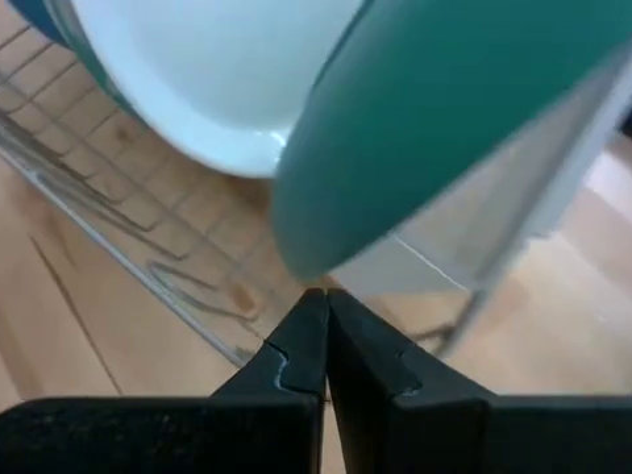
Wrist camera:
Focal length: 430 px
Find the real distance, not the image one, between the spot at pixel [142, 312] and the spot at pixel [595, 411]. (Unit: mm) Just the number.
239
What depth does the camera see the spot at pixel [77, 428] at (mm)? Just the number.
34
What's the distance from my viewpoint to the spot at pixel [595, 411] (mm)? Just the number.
36
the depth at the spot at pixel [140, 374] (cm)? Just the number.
22.7
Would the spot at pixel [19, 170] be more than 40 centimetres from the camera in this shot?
no
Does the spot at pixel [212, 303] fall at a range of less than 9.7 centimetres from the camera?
no
